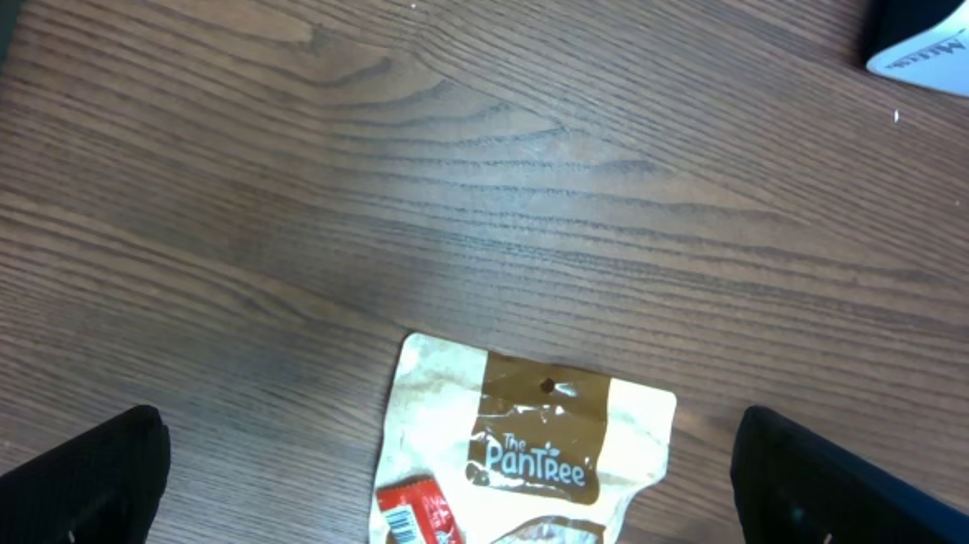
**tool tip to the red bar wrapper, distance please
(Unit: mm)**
Something like 214 mm.

